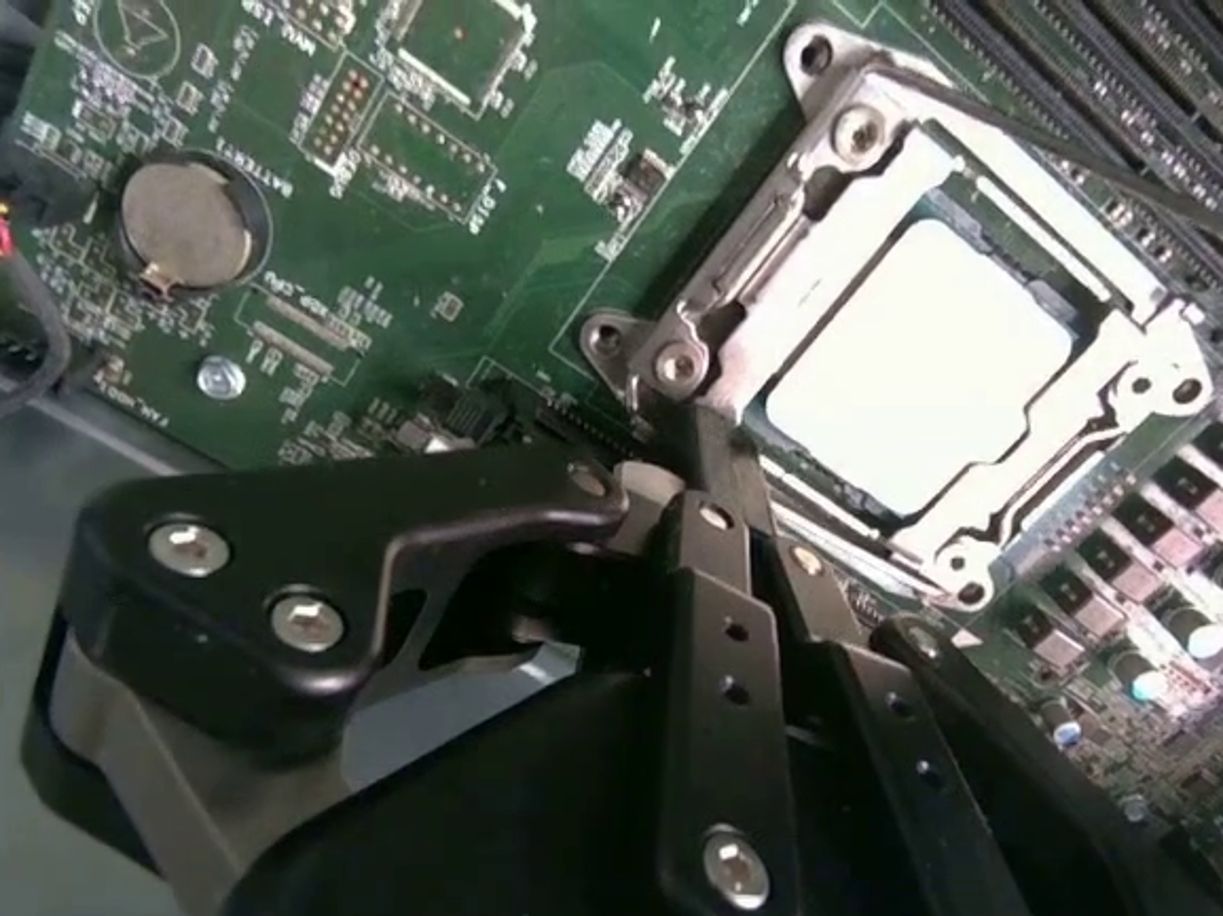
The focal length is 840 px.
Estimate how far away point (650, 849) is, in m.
0.062
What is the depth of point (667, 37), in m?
0.130
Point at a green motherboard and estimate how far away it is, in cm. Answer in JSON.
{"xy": [396, 127], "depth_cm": 13.5}
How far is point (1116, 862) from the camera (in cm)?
8.7
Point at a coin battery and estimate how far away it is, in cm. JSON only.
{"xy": [185, 223], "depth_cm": 13.5}
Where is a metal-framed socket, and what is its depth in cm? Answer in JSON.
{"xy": [923, 364], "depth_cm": 14.8}
